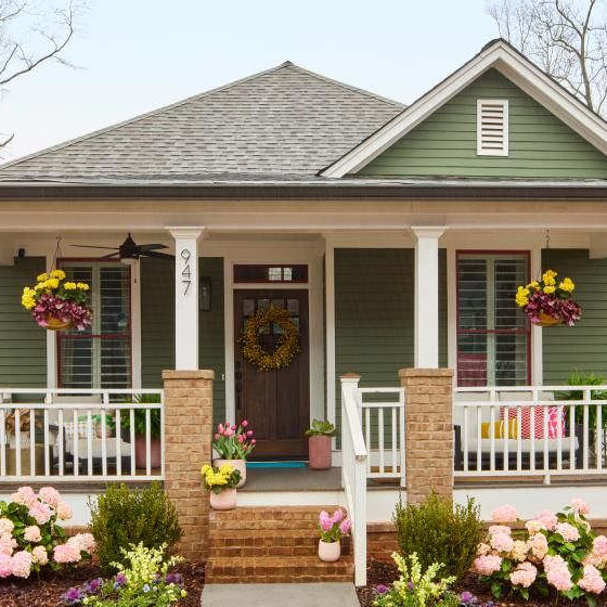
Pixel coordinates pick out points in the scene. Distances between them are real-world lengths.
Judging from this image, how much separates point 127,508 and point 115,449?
156 cm

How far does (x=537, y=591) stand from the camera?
19.9 ft

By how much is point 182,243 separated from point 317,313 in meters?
2.66

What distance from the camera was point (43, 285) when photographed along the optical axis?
7.51m

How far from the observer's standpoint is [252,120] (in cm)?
1083

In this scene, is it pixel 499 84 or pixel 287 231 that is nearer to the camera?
pixel 287 231

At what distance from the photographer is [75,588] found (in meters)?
5.98

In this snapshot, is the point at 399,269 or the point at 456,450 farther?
the point at 399,269

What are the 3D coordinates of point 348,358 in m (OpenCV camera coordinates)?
(0.53, 0.64, 9.08)

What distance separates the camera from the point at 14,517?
20.7 feet

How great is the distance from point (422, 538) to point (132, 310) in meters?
4.69

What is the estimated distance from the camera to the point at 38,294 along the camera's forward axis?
7.59 meters

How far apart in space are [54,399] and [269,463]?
8.55 feet

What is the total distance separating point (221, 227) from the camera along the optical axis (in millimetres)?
7327

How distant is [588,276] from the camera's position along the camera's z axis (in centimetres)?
942

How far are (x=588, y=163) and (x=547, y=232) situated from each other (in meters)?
1.06

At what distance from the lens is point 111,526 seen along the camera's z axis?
20.4ft

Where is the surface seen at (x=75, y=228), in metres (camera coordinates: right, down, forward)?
(-2.15, -0.71, 7.27)

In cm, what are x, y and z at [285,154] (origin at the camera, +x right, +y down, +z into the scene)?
(-23, -190, 987)

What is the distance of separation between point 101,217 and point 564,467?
5212mm

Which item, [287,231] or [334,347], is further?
[334,347]
